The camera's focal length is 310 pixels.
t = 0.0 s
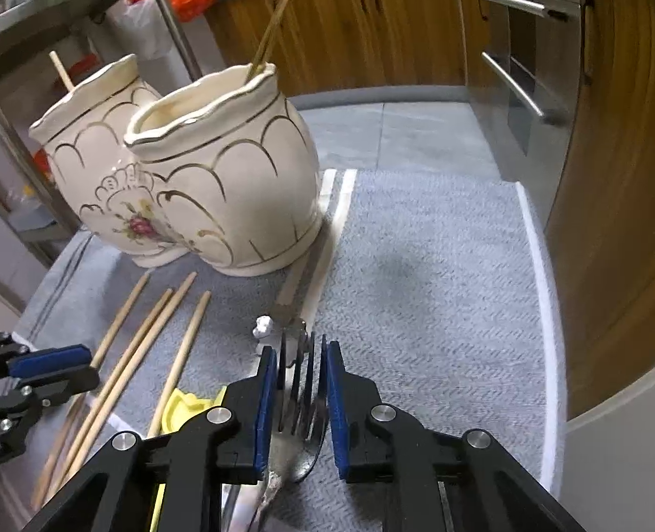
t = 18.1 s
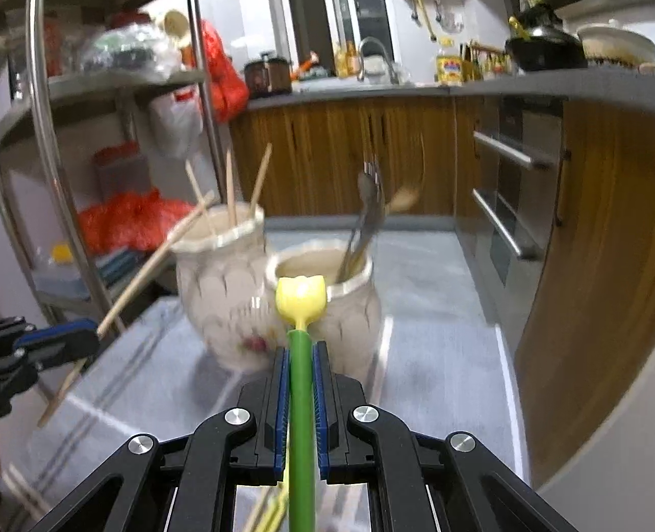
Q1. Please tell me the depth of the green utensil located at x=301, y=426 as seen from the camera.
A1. Roughly 93 millimeters

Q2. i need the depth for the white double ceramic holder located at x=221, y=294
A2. Roughly 225 millimeters

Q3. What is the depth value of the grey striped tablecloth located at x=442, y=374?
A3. Roughly 250 millimeters

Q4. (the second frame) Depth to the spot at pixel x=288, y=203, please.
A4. Roughly 1782 millimeters

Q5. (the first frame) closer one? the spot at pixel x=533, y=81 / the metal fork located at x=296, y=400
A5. The metal fork located at x=296, y=400

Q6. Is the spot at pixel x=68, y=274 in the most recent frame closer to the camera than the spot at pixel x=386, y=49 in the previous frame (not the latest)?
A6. Yes

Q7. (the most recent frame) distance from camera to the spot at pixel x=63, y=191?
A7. Roughly 383 millimeters

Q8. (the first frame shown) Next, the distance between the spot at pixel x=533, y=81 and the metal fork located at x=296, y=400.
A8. Roughly 763 millimeters

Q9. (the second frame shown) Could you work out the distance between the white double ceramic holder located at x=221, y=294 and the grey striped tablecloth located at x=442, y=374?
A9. Roughly 196 millimeters

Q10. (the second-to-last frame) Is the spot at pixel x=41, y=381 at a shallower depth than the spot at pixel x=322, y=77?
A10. Yes

